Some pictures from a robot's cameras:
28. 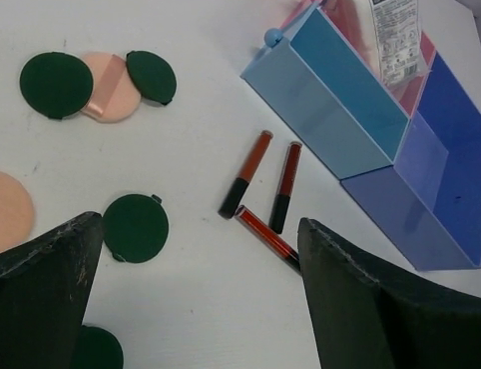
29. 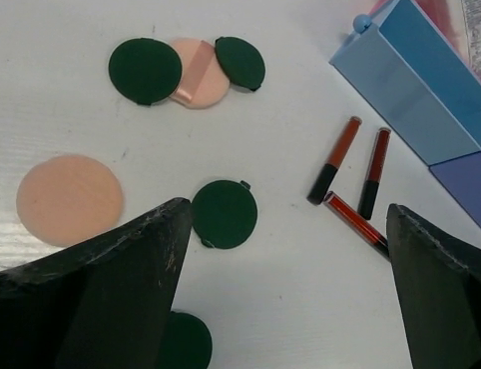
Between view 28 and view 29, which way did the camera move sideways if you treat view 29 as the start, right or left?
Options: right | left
right
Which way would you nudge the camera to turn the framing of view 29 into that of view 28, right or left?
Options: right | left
right
